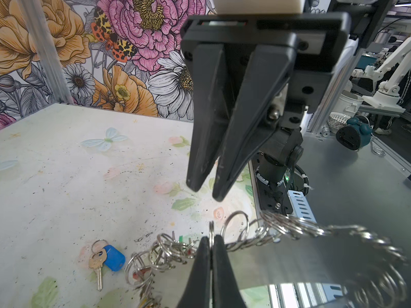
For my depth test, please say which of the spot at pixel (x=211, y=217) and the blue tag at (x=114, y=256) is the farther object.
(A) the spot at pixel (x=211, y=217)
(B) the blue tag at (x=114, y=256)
(A) the spot at pixel (x=211, y=217)

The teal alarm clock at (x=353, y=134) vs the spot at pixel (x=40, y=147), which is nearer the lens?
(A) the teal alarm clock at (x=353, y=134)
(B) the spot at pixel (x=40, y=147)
(B) the spot at pixel (x=40, y=147)

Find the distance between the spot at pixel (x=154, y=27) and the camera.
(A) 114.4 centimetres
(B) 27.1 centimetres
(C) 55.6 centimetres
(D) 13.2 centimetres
(C) 55.6 centimetres

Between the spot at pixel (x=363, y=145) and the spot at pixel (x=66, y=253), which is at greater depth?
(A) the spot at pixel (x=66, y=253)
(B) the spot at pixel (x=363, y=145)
(B) the spot at pixel (x=363, y=145)

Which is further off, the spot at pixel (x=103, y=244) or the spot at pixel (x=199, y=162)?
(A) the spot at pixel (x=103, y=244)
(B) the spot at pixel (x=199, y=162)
(A) the spot at pixel (x=103, y=244)

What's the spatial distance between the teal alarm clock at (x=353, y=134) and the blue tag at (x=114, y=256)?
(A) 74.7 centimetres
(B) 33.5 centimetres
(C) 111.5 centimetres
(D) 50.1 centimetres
(A) 74.7 centimetres

